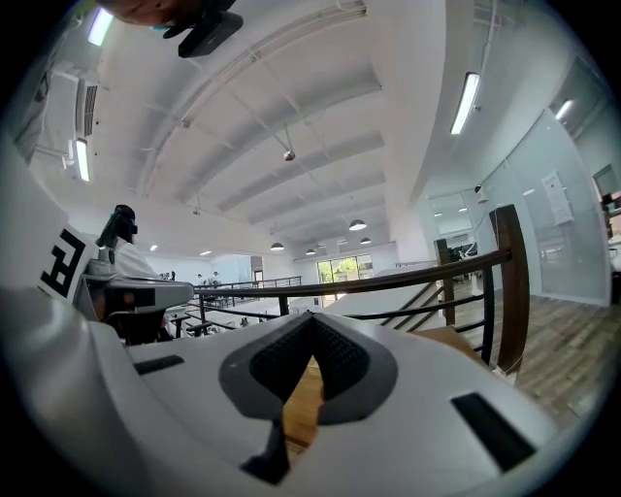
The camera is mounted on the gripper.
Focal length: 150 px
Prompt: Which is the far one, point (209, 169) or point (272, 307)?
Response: Point (272, 307).

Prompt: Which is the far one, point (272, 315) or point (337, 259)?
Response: Point (337, 259).

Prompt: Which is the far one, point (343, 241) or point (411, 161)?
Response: Point (343, 241).

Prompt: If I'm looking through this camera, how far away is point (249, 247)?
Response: 19.2 feet.

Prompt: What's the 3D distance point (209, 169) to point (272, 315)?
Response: 13.4 feet.

